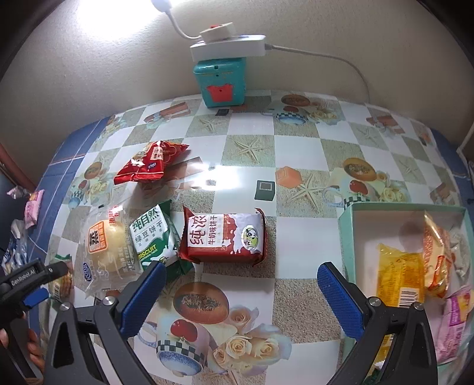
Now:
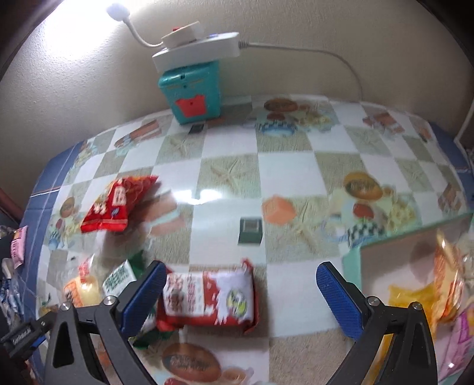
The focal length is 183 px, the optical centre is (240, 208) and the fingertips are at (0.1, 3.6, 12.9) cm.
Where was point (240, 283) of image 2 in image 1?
[254, 222]
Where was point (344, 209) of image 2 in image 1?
[342, 183]
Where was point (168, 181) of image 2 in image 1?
[197, 149]
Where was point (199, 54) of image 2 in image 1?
[231, 50]
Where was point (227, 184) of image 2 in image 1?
[248, 155]
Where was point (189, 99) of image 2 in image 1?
[219, 86]
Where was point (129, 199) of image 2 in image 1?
[164, 158]
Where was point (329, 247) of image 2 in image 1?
[328, 209]
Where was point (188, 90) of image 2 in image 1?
[219, 79]
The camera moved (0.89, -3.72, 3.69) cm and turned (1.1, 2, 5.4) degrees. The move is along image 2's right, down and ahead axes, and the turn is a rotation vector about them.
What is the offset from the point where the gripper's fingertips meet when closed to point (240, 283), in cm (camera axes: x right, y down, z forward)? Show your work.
In image 1: (254, 222)
Lens distortion: small
With the camera's turn undone = (254, 222) rotated by (-1.1, -2, -5.4) degrees = (249, 224)
Disparity in y = 224 - 283 = -59 px
Pixels from centre = 224 - 208 = 16 px
Depth = (focal length * move down - pixels from centre * move ahead) / disparity = (183 * (-3.72) - 16 * 3.69) / (-59) = (-680.76 - 59.04) / (-59) = -739.8 / (-59) = 12.5 cm
Right of the camera: about 0.0 cm
Down from the camera: about 5.4 cm
Offset = (right, down, depth) - fingertips = (0.0, 5.4, 12.5) - (0.1, 3.6, 12.9) = (-0.1, 1.8, -0.4) cm
Between the fingers? maybe
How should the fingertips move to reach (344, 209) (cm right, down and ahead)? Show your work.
In image 1: (342, 183)
Lens distortion: too large to triangulate
Depth by eye: about 15.7 cm
Right of the camera: about 10.1 cm
Down from the camera: about 0.1 cm
Offset = (right, down, depth) - fingertips = (10.1, 0.1, 15.7) - (0.1, 3.6, 12.9) = (10.0, -3.5, 2.8) cm
Between the fingers? no
